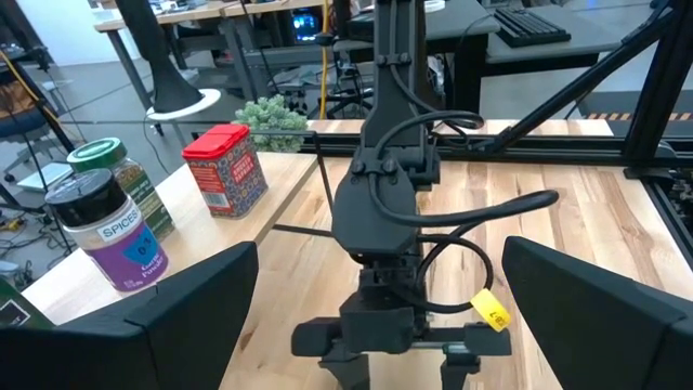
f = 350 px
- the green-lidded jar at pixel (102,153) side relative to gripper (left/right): left
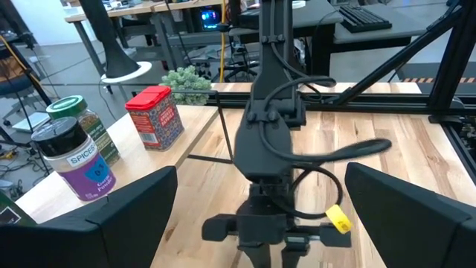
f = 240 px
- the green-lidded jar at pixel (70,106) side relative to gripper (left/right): left
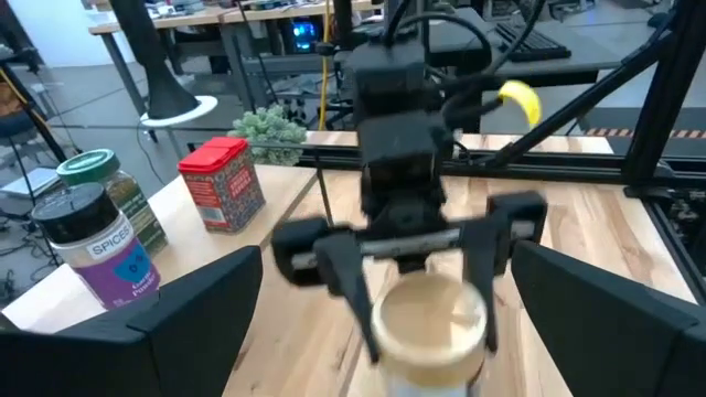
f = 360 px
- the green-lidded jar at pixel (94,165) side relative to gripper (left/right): left
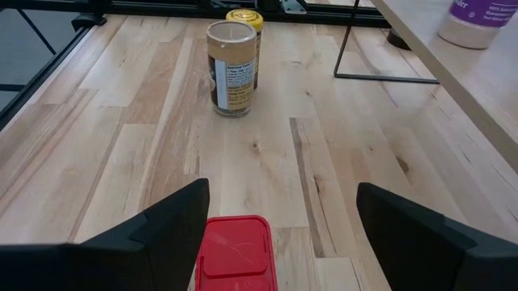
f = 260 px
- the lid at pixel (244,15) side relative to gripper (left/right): left
